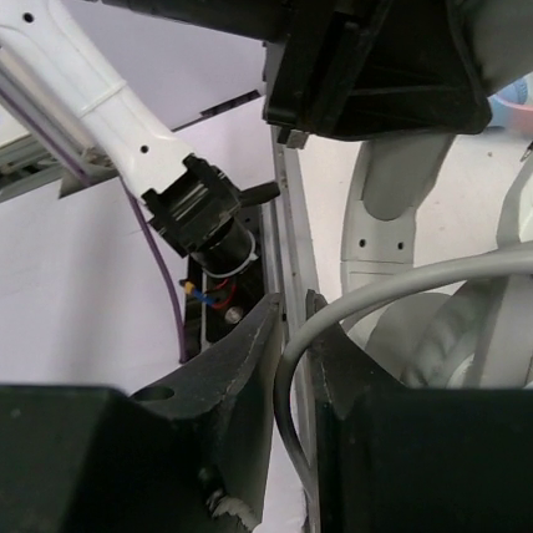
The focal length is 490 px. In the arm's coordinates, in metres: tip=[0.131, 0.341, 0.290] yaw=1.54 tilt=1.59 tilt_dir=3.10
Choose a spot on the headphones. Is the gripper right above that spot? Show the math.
Headphones: pixel (511, 112)
Going straight down, the gripper lands at: (433, 509)
Gap right in the image ≈ 0.136 m
Gap up in the image ≈ 0.331 m
Image right, in the arm's axes = (cos(yaw), sin(yaw)) = (cos(1.54), sin(1.54)) = (0.031, 1.000)
Image up, in the arm's axes = (-sin(yaw), cos(yaw)) = (-1.000, 0.031)
Move = gap right · image right + gap up · image up = 0.136 · (0.031, 1.000) + 0.331 · (-1.000, 0.031) = (-0.327, 0.146) m
Target = tip + move = (0.131, 0.341) + (-0.327, 0.146) = (-0.196, 0.487) m
Distance to move = √((-0.327)² + 0.146²) = 0.358 m
Lined up (within 0.02 m)? 0.358 ≥ 0.02, so no
